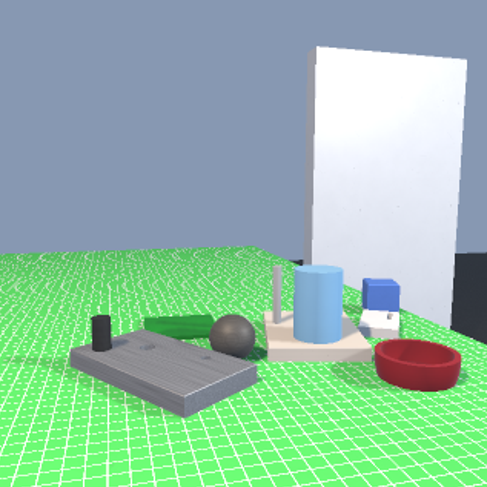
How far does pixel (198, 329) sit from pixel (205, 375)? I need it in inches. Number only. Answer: 6
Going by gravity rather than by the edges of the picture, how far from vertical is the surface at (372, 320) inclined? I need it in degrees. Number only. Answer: 89
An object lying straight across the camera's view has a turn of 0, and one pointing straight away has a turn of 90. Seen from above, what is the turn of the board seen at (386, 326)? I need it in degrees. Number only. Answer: 72
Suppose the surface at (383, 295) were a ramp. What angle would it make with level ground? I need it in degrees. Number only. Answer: 90
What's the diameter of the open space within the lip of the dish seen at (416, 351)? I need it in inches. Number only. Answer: 2
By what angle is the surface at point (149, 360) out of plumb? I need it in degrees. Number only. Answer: 90
